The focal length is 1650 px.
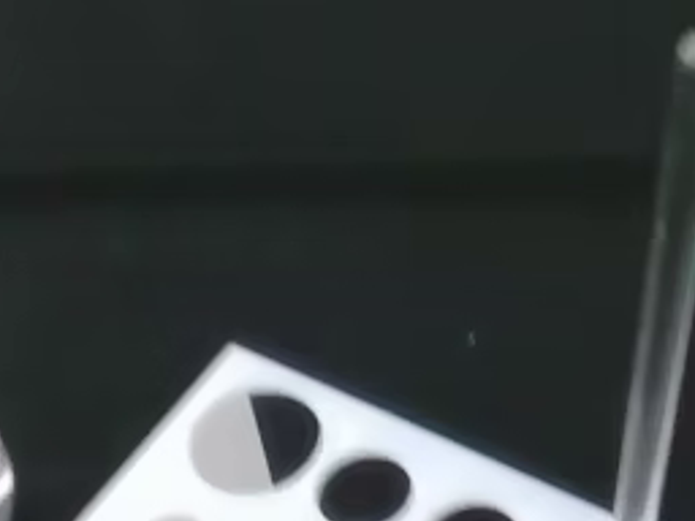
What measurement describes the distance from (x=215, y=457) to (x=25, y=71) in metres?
0.278

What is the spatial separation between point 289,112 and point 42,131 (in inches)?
3.61

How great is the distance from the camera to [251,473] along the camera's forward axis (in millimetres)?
418

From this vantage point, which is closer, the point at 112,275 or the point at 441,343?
the point at 441,343

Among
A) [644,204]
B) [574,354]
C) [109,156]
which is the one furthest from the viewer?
[109,156]

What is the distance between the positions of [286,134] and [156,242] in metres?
0.065

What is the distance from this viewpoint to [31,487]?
505 millimetres

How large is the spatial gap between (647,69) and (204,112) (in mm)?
164

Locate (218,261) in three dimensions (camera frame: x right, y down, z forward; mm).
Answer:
(-43, 0, 559)

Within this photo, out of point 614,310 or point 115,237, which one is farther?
point 115,237

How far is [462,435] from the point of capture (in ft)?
1.631

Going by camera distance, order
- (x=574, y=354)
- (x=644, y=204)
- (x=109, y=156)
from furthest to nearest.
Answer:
(x=109, y=156) → (x=644, y=204) → (x=574, y=354)

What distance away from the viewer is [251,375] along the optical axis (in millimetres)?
411

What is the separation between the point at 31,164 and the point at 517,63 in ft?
0.594

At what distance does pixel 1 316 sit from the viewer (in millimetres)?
554

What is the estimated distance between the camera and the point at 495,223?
55.5 centimetres

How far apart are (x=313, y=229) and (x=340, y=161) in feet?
0.110

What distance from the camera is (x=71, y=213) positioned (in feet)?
1.917

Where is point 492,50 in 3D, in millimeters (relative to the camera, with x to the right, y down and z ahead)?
(54, -79, 616)

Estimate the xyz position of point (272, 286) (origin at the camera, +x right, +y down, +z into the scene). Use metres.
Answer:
(-0.024, 0.008, 0.549)

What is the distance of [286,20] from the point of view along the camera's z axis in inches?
25.32

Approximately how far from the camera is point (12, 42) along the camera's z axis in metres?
0.655

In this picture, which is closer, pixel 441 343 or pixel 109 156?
pixel 441 343
